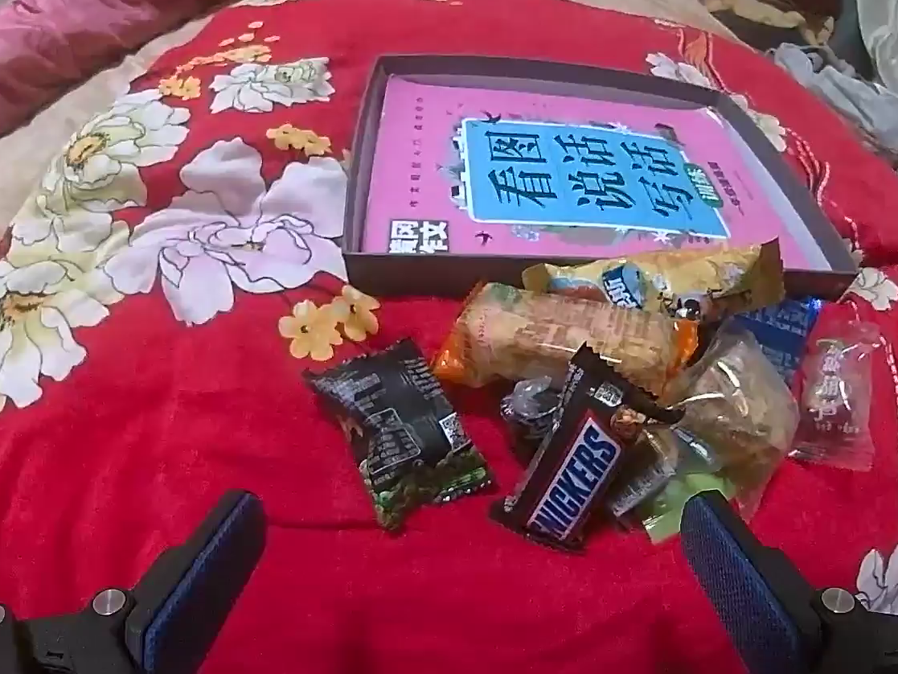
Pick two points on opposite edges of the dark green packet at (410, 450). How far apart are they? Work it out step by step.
Real size ≈ 6.2 cm
Endpoints: (362, 356), (437, 502)
Size in the image = √((437 - 362)² + (502 - 356)²) = 164 px
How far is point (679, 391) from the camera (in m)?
0.179
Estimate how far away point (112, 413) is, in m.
0.185
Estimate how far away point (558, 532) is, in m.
0.177
